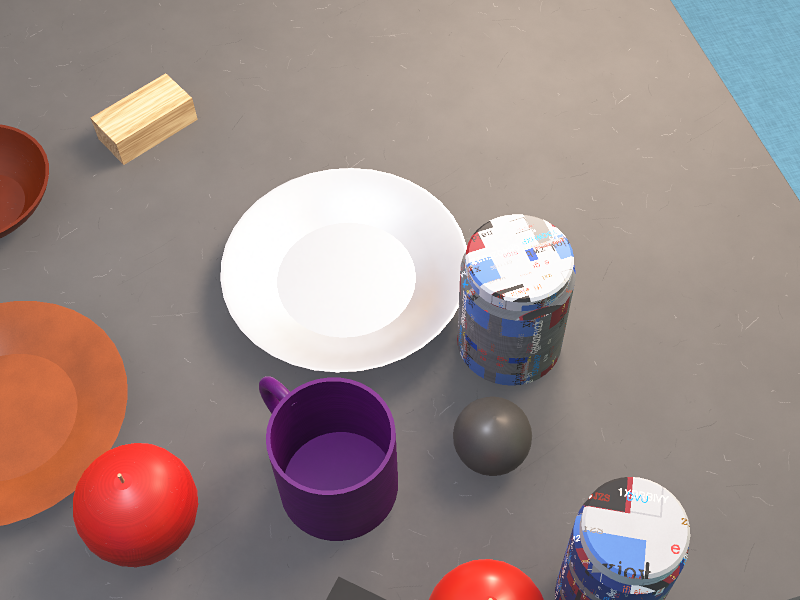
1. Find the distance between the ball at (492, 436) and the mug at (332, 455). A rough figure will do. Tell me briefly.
The distance is about 13 cm.
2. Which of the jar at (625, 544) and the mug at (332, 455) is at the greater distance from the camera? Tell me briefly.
My answer is the mug.
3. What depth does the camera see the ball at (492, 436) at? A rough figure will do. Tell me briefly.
Around 75 cm.
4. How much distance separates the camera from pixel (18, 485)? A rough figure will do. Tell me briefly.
79 cm from the camera.
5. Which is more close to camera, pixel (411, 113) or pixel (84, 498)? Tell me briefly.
Pixel (84, 498) is nearer the lens.
